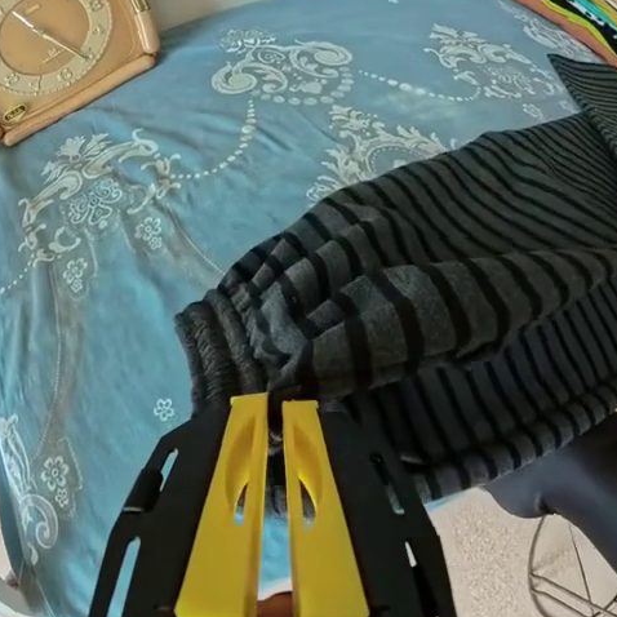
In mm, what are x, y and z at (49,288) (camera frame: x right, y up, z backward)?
(-386, 54, -473)

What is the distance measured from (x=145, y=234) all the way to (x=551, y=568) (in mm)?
1374

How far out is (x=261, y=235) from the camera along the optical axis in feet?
1.61

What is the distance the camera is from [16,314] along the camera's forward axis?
1.502 ft

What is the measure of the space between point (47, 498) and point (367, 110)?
2.520 feet

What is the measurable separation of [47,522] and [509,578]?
1217mm

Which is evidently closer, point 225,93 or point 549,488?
point 549,488

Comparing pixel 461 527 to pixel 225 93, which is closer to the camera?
pixel 225 93

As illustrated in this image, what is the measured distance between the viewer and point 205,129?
59.2 centimetres

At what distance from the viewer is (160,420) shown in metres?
0.39

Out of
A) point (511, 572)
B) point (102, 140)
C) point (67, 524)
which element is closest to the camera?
point (67, 524)

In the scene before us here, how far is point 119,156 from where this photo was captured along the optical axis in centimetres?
58.3

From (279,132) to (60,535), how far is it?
670mm

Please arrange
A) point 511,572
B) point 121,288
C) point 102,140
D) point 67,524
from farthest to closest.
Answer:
point 511,572
point 102,140
point 121,288
point 67,524

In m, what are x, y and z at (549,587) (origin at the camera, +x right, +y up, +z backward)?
(0.807, -0.793, -0.769)

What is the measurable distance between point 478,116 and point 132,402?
732mm

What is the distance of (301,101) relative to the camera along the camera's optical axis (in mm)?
615

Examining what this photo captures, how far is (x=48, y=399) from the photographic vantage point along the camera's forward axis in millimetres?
401

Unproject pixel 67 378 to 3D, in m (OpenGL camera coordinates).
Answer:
(-0.321, -0.077, -0.413)

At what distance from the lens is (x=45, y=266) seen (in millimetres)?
489

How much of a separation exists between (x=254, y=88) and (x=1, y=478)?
0.77 meters

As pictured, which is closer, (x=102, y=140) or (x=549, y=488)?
(x=549, y=488)

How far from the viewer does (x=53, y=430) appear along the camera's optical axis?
1.254 feet
